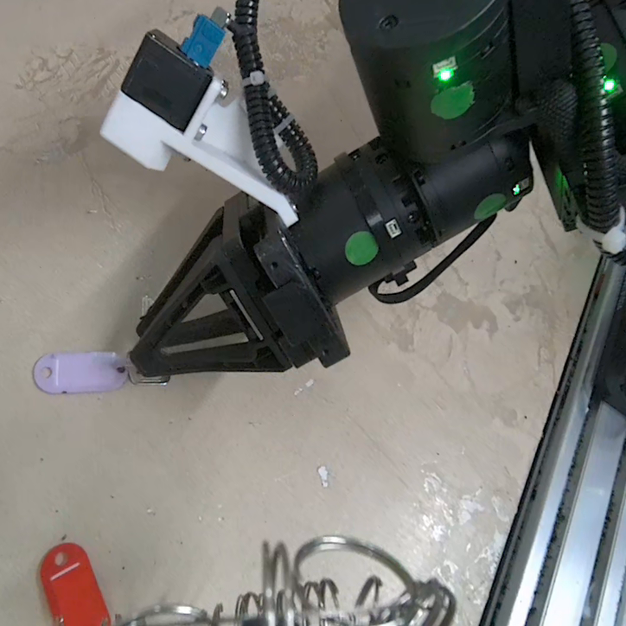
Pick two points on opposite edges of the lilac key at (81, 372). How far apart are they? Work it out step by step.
True size ~ 4.9 cm
Opposite edges: (33, 374), (129, 371)
Size in the image = sqrt((129 - 33)**2 + (374 - 371)**2) = 96 px
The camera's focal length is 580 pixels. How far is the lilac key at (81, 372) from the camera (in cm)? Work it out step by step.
Distance from the camera = focal length * true size / size in the image = 580 * 4.9 / 96 = 29.6 cm
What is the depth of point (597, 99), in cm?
19.8
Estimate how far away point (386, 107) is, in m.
0.211
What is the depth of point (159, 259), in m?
0.359
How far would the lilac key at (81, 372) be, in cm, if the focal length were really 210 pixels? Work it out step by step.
Distance from the camera = focal length * true size / size in the image = 210 * 4.9 / 96 = 10.7 cm
